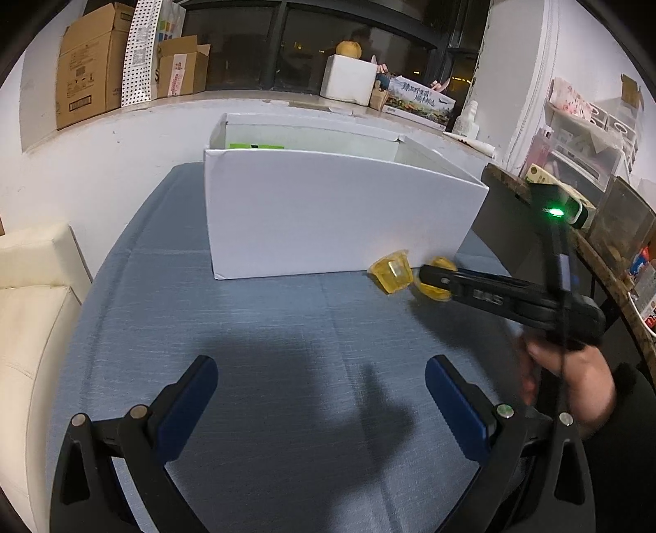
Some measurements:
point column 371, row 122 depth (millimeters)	502
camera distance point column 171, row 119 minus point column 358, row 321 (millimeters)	163
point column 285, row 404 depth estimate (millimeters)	146
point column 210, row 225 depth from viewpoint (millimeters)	176
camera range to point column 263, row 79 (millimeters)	776
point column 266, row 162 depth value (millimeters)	157
